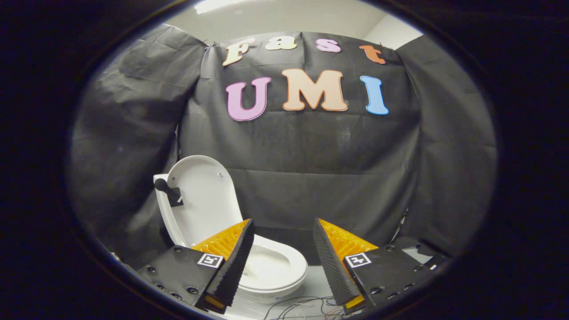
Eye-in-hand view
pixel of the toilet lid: (202,195)
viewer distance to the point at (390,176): 0.714m
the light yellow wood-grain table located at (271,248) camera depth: Not in frame
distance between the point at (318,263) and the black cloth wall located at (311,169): 0.793m
